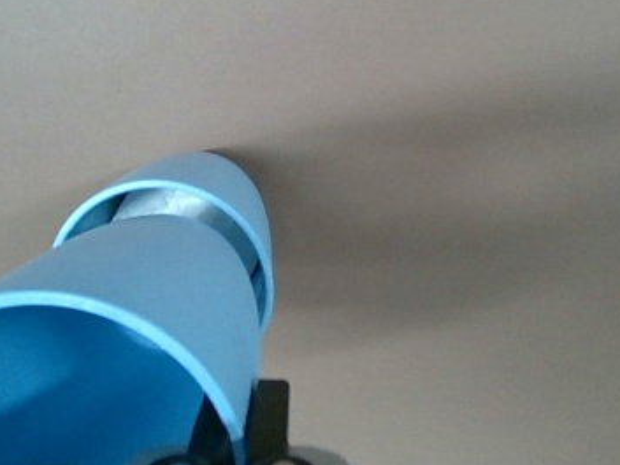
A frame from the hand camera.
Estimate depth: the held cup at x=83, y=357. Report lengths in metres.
0.218 meters.
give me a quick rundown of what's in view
Two light blue cups are lined up one behind the other, with the nearer one at the black gripper jaws. The surface behind them is plain and greyish-beige, with soft shadows stretching off to the right.
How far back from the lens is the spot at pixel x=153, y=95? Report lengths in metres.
0.318 meters.
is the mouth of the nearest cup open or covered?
It's open, with no lid on it.
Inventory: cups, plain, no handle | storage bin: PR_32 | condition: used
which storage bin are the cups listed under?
Bin PR_32
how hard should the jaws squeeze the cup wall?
Lightly, just enough to avoid slipping.
